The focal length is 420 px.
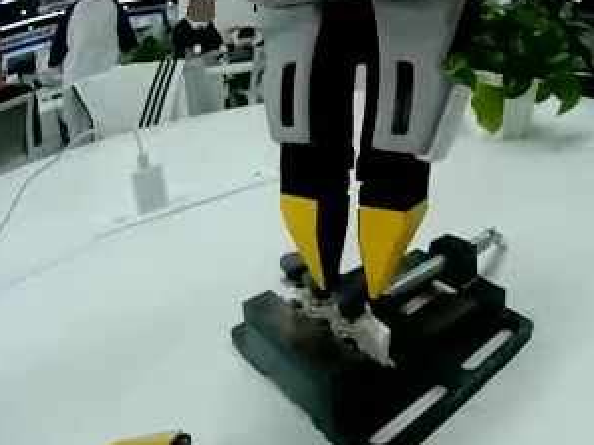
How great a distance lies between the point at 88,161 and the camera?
0.785m

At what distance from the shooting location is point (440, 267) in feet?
0.843

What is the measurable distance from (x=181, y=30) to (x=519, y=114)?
12.353 feet

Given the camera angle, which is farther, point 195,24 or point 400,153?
point 195,24

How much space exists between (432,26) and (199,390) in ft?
0.703

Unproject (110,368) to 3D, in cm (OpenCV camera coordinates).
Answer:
(-12.9, 8.9, 24.8)

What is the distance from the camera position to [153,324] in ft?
0.947

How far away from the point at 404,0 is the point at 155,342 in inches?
9.76

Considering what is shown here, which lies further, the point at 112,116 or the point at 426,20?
the point at 112,116

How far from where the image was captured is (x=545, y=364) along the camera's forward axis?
207 mm

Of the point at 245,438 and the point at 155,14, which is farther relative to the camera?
the point at 155,14

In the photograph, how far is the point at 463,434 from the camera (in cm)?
17.6

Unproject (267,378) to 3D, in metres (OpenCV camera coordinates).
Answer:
(-0.020, 0.088, 0.231)

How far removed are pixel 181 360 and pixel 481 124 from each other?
0.645m

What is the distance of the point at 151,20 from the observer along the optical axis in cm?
497.4

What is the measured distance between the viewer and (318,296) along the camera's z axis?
20.8 centimetres

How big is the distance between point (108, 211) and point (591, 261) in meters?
0.548

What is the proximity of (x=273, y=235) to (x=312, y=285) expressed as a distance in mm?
196

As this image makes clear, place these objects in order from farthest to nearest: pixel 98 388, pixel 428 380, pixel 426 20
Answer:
pixel 98 388 → pixel 428 380 → pixel 426 20

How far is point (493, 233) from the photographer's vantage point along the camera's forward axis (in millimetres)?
290

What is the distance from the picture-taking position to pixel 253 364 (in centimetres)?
24.2

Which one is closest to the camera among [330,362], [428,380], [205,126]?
[330,362]

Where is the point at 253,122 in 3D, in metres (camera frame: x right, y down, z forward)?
(-0.107, -0.227, 0.950)
